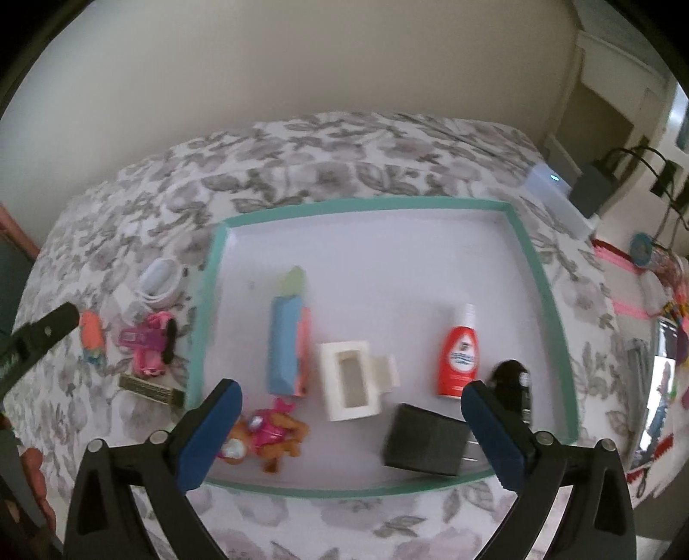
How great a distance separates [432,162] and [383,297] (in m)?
0.205

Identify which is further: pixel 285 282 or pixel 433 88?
pixel 433 88

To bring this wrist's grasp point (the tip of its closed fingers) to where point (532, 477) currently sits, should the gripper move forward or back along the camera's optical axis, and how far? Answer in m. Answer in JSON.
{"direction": "back", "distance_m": 0.082}

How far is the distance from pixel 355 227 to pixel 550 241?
0.227 meters

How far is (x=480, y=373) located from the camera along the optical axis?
183 mm

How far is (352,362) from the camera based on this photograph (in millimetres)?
171

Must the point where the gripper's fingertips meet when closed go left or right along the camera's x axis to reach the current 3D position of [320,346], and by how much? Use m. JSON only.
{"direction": "left", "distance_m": 0.019}

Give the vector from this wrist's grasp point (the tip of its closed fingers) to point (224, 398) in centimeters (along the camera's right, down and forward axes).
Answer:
(-4.8, -0.1, -4.1)

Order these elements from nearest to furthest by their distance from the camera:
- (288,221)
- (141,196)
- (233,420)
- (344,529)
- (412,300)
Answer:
1. (233,420)
2. (344,529)
3. (412,300)
4. (288,221)
5. (141,196)

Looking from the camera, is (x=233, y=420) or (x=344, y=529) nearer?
(x=233, y=420)

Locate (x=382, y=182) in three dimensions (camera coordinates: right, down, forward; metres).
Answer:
(0.037, -0.136, 0.274)

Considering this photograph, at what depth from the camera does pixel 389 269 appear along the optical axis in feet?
0.742

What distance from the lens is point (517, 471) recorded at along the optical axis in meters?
0.056

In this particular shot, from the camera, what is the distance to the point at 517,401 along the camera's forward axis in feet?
0.476

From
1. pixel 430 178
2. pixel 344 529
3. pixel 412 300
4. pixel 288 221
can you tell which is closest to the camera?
pixel 344 529

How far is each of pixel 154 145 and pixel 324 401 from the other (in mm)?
644

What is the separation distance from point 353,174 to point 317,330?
18.5 cm

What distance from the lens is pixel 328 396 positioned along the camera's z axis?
0.156 m

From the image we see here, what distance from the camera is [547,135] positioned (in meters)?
0.357

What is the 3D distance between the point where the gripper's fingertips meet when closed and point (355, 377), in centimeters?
3.9

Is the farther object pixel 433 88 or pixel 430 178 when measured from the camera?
pixel 433 88

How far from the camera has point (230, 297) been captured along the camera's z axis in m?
0.225

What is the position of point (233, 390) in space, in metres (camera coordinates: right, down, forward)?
(-0.047, 0.035, 0.096)

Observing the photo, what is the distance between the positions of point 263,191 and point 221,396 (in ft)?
0.880

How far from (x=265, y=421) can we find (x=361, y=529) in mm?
109

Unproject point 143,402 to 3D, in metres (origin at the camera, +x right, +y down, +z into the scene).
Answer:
(-0.203, 0.097, 0.189)

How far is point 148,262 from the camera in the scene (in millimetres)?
260
